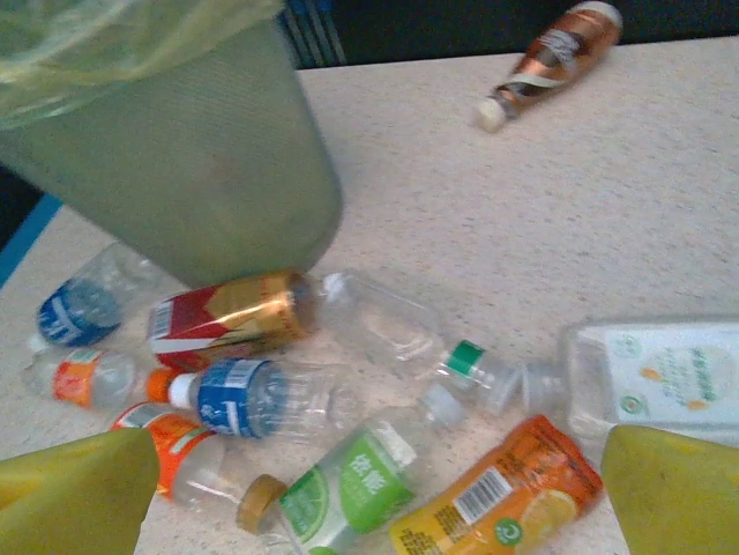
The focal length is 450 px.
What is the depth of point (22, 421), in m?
0.472
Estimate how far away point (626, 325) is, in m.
0.299
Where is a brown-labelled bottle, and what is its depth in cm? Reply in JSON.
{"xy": [554, 58], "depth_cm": 45.6}
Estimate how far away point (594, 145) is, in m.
0.445
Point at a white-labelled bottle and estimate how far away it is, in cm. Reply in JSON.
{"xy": [659, 376], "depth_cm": 27.9}
